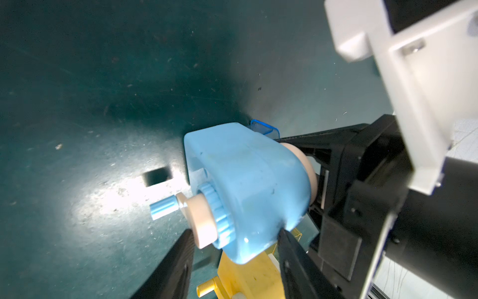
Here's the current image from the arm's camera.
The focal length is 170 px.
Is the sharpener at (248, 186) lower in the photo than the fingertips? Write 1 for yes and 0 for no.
0
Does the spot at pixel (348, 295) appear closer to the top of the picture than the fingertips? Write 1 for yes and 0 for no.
0
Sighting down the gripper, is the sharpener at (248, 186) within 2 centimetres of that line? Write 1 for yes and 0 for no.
0
